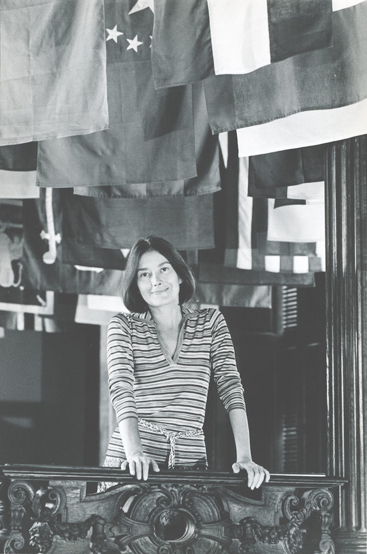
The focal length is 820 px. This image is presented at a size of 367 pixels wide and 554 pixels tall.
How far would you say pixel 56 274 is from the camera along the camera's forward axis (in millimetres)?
8219

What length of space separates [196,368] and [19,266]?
3.62 meters

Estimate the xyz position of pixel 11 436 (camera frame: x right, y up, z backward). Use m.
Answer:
(-1.89, -1.75, -9.01)

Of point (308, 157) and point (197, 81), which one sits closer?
point (197, 81)

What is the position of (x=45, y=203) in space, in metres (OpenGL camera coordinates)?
(-1.36, 0.72, -8.05)

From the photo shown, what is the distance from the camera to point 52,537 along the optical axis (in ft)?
14.7

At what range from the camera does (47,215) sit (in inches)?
317

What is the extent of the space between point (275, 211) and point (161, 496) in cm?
362

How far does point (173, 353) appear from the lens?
5074 millimetres

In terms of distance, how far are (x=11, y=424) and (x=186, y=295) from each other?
4.25 meters

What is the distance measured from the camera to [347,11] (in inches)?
198

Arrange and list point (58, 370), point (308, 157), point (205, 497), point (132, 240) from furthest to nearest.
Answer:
point (58, 370) → point (132, 240) → point (308, 157) → point (205, 497)

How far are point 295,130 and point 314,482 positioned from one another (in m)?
2.22

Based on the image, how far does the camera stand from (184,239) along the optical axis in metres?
7.55

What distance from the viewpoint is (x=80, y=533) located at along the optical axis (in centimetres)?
449

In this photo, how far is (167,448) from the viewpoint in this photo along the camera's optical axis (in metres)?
4.91

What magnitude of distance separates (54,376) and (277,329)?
101 inches

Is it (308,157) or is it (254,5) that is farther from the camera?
(308,157)

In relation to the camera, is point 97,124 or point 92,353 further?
point 92,353

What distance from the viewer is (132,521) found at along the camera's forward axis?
15.1ft

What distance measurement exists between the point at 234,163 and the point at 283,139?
2.38 metres

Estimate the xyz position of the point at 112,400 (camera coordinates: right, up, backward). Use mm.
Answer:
(-413, -723, -4801)

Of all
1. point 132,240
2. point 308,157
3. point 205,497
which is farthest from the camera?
point 132,240
